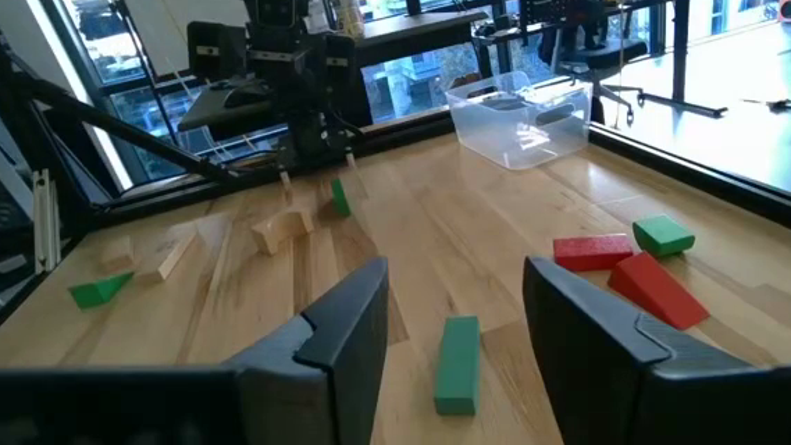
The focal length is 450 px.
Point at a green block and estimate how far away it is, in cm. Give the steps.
Pixel: (458, 363)
Edges: (438, 365), (478, 365)
Size in the image = 478 - 438 = 40 px
Actual size ≈ 2.6 cm
Distance = focal length × actual size / size in the image = 450 × 2.6 / 40 = 29.2 cm
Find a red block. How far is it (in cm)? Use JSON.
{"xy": [640, 280], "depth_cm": 32.6}
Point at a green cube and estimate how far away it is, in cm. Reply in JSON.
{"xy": [93, 294], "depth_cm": 47.6}
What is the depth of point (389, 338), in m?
0.346
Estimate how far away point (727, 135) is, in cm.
254.2
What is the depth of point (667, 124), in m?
2.883
